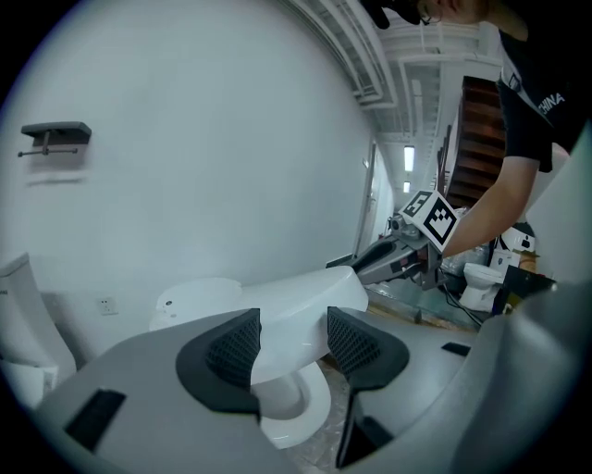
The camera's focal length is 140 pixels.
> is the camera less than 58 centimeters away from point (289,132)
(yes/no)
no
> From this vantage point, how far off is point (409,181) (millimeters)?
approximately 3709 millimeters
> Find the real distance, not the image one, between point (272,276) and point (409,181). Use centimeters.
approximately 526.6 centimeters
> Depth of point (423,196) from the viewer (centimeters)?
approximately 17.6 centimeters
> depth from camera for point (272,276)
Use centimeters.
approximately 91.7 centimeters
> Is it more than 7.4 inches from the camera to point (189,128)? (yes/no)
yes
